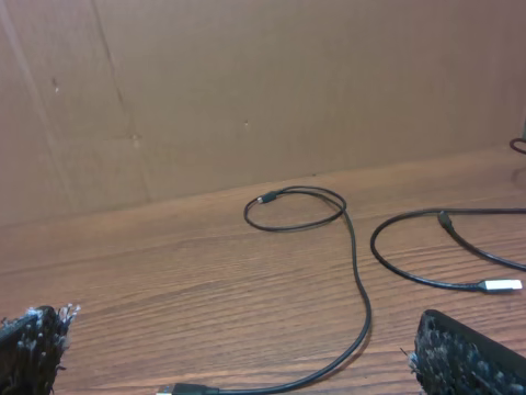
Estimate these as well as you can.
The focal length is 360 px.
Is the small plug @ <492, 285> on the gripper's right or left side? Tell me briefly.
The small plug @ <492, 285>? right.

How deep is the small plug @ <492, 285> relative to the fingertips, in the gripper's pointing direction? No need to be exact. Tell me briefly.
About 189 millimeters, forward only.

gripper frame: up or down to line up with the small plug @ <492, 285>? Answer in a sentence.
Move the gripper down.

